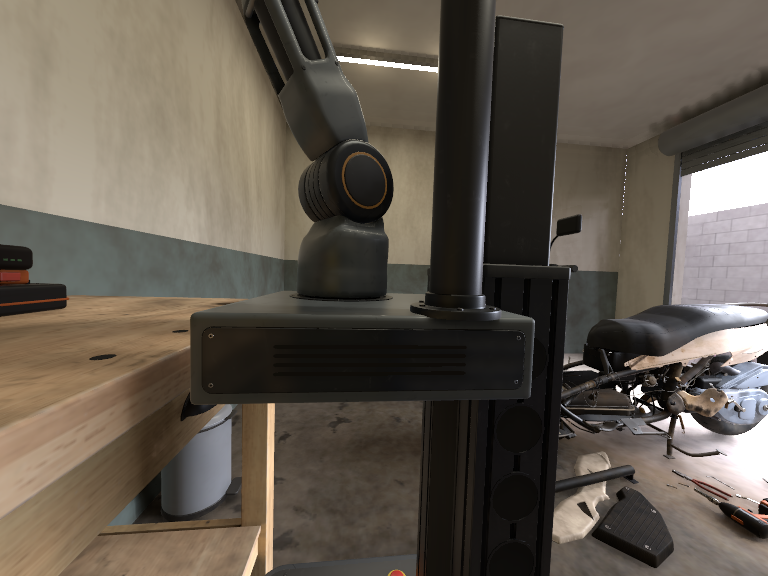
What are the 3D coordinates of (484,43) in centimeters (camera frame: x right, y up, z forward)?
(9.1, 22.0, 25.0)

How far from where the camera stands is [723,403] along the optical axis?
1471mm

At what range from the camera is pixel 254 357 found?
0.236 meters

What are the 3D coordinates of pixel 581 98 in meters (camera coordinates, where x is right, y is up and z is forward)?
(1.881, 1.804, 2.644)

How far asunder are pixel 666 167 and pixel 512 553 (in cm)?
447.1

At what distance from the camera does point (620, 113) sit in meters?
2.860

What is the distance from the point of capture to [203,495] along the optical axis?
108.6cm

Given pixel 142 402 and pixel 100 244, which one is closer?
pixel 142 402

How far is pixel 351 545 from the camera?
99.0 cm

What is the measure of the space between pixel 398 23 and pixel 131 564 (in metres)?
2.879

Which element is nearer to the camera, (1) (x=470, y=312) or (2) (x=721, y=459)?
(1) (x=470, y=312)

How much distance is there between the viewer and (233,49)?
1.785m

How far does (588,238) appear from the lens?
11.880ft

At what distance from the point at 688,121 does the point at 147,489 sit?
4.924m

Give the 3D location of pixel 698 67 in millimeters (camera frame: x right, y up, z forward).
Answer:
(2515, 1763, 2220)

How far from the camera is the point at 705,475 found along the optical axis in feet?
4.632

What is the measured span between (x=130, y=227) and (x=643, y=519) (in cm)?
225.5

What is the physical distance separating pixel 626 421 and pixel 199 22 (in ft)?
9.940

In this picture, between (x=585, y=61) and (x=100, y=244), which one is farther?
(x=585, y=61)

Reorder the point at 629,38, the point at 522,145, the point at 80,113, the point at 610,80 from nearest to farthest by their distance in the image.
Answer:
the point at 522,145, the point at 80,113, the point at 629,38, the point at 610,80

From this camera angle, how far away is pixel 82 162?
82.2cm

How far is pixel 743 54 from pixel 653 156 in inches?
52.11

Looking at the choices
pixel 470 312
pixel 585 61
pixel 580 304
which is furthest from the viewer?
pixel 580 304
